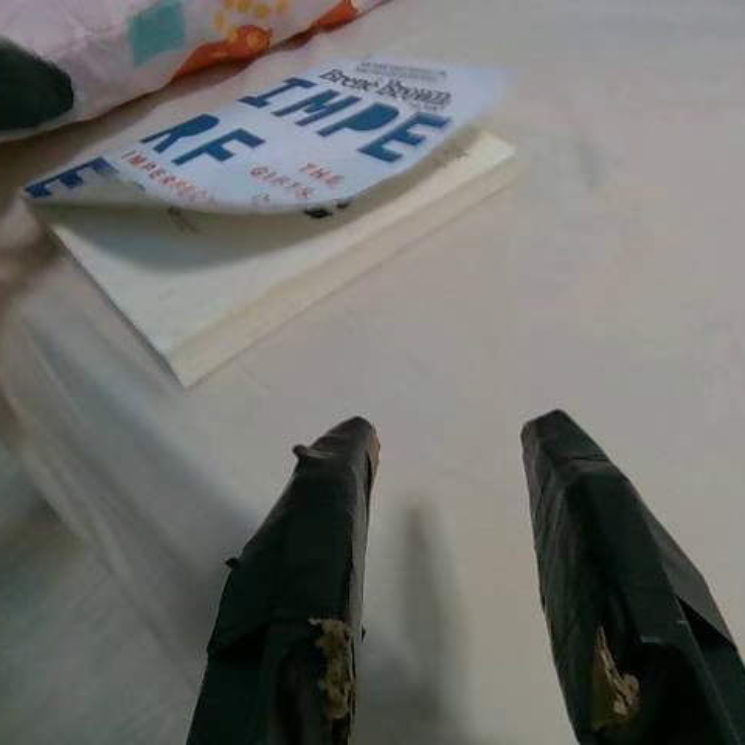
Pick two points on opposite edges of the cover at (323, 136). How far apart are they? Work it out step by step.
Real size ≈ 18.9 cm
Opposite edges: (90, 204), (501, 86)
Size in pixels = √((501 - 90)² + (204 - 86)²) = 428 px
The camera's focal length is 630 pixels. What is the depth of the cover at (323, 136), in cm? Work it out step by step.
Depth = focal length × real size / size in pixels = 630 × 18.9 / 428 = 27.8 cm
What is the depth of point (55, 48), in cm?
26.7
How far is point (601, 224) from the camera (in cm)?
28.2
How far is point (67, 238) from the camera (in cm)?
25.2
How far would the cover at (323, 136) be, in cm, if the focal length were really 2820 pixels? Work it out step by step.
Depth = focal length × real size / size in pixels = 2820 × 18.9 / 428 = 124.5 cm
